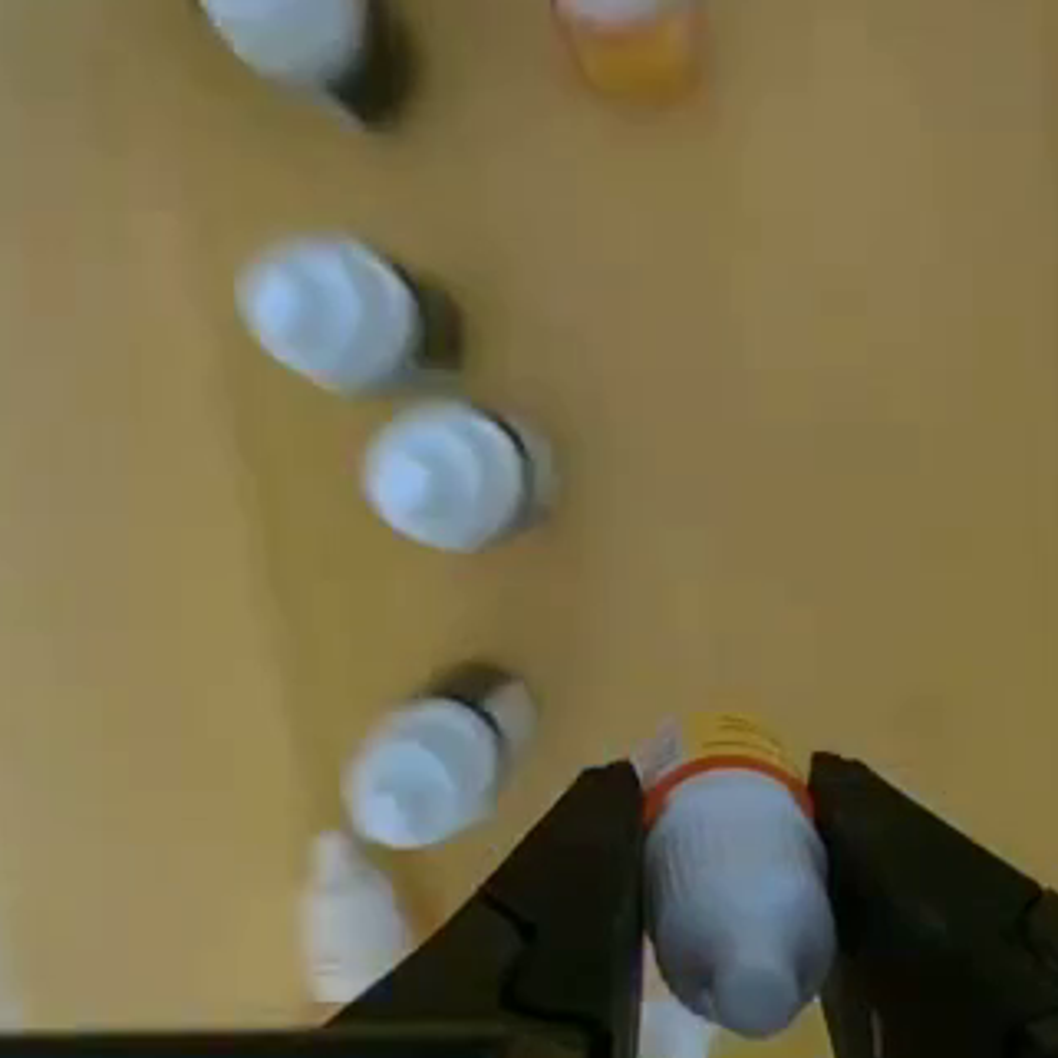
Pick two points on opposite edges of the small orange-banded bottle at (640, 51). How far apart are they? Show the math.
Real size ~ 1.7 cm
Opposite edges: (575, 51), (697, 51)
Size in pixels = 697 - 575 = 122 px
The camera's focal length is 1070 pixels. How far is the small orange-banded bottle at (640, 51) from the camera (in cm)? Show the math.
Distance from the camera = focal length * real size / size in pixels = 1070 * 1.7 / 122 = 14.9 cm
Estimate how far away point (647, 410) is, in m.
0.162
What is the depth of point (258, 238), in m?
0.164
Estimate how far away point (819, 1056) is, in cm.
17.7
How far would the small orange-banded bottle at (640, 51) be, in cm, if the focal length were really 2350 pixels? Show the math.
Distance from the camera = focal length * real size / size in pixels = 2350 * 1.7 / 122 = 32.7 cm
